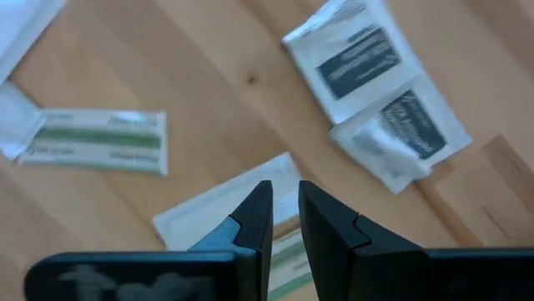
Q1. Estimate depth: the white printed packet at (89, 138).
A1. 6.0 inches

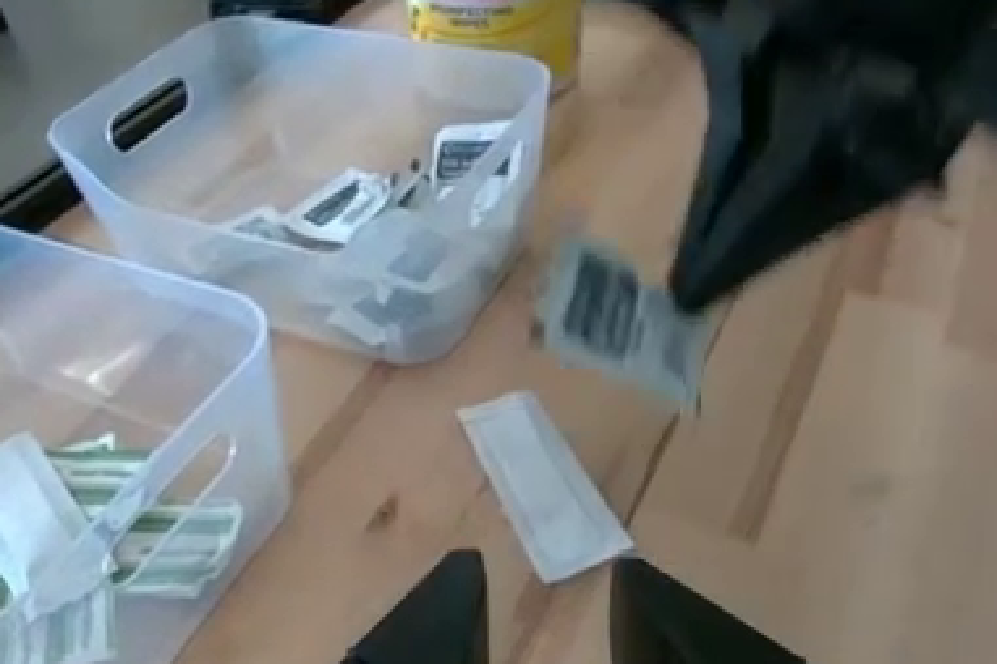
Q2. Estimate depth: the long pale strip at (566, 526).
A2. 12.1 inches

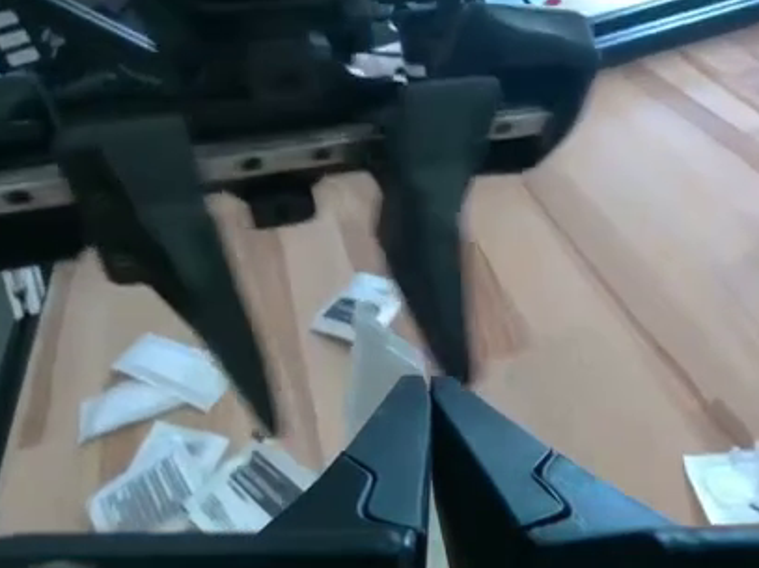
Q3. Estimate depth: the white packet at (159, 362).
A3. 15.2 inches

